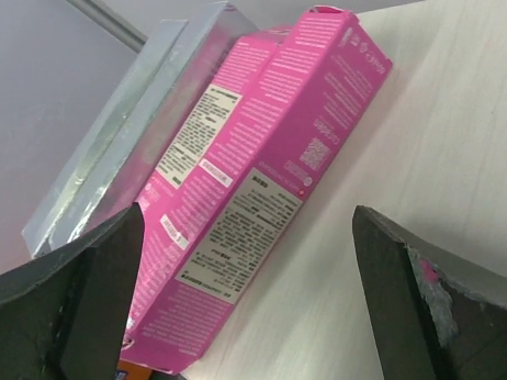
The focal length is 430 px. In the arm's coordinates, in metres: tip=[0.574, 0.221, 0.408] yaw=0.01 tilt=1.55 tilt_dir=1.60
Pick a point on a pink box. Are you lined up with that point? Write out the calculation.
Pink box: pixel (289, 95)
Going straight down, the gripper lands at: (312, 257)
Gap right in the image ≈ 0.017 m, after correcting for the viewing angle (in raw pixels, the point is left of the landing spot)
Gap up in the image ≈ 0.054 m
Image right, in the arm's axes = (cos(yaw), sin(yaw)) = (cos(0.01), sin(0.01)) = (1.000, 0.010)
Image up, in the arm's axes = (-sin(yaw), cos(yaw)) = (-0.010, 1.000)
Move = gap right * image right + gap up * image up = 0.017 * (1.000, 0.010) + 0.054 * (-0.010, 1.000) = (0.016, 0.054) m
Goal = tip + move = (0.574, 0.221) + (0.016, 0.054) = (0.590, 0.275) m
Length of the move = sqrt(0.016^2 + 0.054^2) = 0.056 m
Lined up (within 0.02 m)? 0.056 >= 0.02, so no
